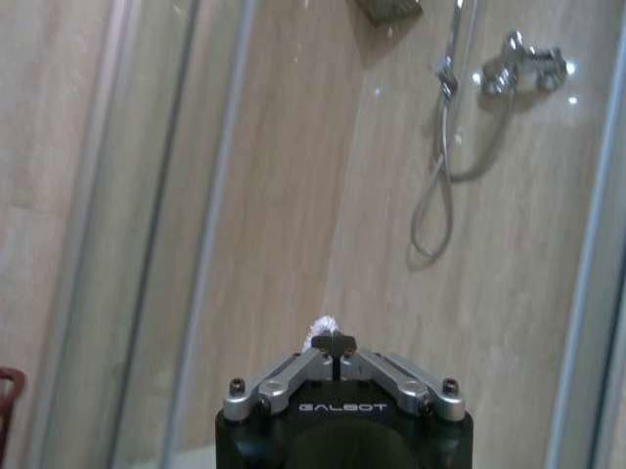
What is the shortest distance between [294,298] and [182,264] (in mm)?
393

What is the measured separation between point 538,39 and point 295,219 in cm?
73.7

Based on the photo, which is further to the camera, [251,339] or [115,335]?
[251,339]

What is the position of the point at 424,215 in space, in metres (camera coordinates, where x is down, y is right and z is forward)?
(-0.056, 0.322, 0.938)

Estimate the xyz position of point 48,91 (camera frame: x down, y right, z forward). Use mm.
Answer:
(-207, -493, 581)

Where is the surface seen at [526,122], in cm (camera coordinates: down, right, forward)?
(-22.3, 52.8, 79.2)

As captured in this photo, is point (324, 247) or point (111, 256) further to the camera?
point (324, 247)

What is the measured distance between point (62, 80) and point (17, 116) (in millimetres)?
87

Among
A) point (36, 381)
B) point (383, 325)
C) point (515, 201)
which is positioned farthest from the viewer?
point (383, 325)

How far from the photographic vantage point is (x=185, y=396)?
2.714ft

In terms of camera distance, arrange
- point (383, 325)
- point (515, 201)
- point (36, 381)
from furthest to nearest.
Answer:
point (383, 325) → point (515, 201) → point (36, 381)

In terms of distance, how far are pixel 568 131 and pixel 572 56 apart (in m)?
0.136

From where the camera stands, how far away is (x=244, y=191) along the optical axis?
0.881 metres

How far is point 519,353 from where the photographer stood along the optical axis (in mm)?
735

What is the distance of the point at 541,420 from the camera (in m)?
0.691

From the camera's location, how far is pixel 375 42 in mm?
1100

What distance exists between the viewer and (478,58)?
0.882m

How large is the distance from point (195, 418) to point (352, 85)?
92.5 centimetres

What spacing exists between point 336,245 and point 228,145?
0.471 metres

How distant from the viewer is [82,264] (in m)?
0.623

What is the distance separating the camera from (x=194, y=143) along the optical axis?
76.6 centimetres

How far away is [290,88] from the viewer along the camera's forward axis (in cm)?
93.8

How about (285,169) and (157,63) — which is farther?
(285,169)
